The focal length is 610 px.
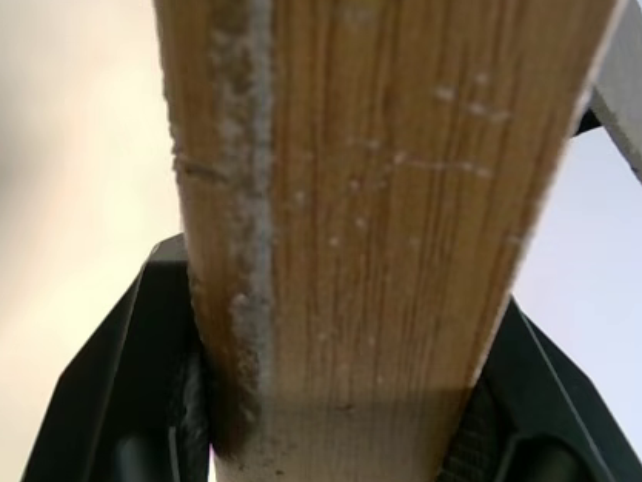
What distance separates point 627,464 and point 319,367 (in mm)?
30

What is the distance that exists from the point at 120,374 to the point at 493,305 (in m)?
0.036

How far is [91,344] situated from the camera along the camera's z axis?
0.061 m

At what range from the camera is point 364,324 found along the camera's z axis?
5.8cm

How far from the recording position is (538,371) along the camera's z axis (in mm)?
66

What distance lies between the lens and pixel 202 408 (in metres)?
0.065

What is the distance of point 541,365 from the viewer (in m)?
0.067

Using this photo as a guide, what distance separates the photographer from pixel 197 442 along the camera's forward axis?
0.065 m

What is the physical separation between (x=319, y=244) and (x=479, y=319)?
1.8 cm

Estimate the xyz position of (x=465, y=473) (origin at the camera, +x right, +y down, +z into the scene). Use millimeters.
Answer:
(15, 25, 67)

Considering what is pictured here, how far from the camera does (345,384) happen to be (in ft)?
0.202

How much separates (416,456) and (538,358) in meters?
0.017

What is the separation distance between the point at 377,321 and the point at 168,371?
2.1cm

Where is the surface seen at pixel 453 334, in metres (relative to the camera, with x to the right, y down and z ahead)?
(0.012, 0.009, 0.060)

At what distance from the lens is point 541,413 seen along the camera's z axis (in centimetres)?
6.2

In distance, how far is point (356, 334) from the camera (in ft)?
0.191

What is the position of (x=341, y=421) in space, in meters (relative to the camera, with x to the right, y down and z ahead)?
(0.002, 0.019, 0.065)

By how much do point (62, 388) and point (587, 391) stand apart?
5.4 centimetres
